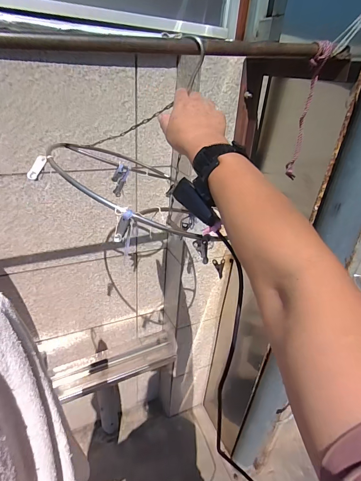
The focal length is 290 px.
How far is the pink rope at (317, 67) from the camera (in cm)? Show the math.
Opposite edges: (326, 40), (285, 174)
Physical span: about 27.6 cm
Apparent span = sqrt((326 - 285)^2 + (174 - 40)^2) = 140 px
Distance from the camera = focal length * physical span / apparent span = 290 * 27.6 / 140 = 57.2 cm
